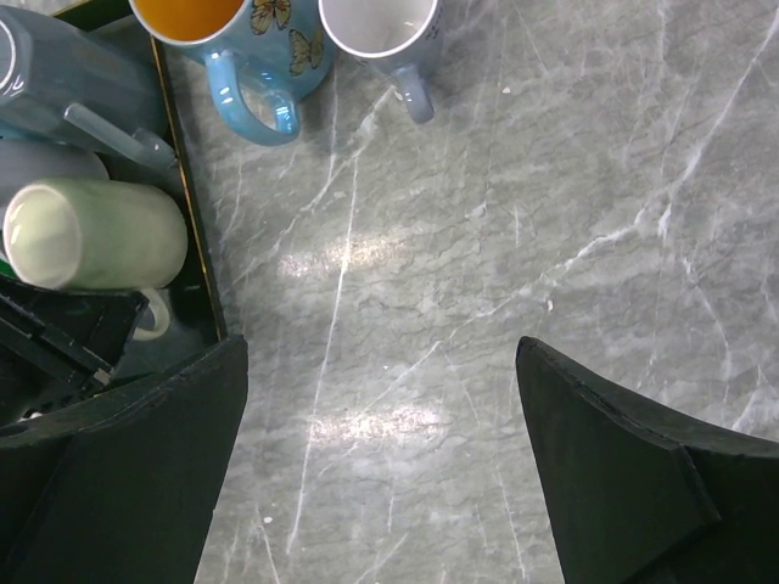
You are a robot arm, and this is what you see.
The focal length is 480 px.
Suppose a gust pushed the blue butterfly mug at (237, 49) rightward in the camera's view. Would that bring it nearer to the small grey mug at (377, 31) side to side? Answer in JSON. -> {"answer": "yes"}
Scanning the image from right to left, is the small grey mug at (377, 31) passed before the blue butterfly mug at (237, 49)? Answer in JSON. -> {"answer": "yes"}
